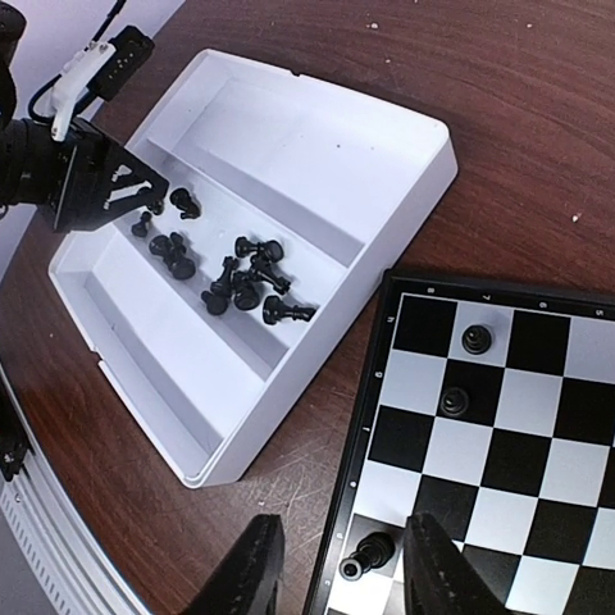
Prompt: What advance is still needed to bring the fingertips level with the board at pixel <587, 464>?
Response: About 7.3cm

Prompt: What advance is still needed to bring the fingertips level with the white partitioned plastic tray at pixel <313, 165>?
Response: About 26.6cm

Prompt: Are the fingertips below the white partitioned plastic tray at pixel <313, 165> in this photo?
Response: Yes

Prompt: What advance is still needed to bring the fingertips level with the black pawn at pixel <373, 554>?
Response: About 6.9cm

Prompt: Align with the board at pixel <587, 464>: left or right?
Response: Right

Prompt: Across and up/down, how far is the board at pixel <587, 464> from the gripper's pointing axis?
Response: Right: 12.4cm, then down: 6.0cm

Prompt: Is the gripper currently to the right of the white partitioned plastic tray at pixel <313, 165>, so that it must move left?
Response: Yes

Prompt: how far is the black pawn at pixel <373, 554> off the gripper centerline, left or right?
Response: Right: 1.8cm

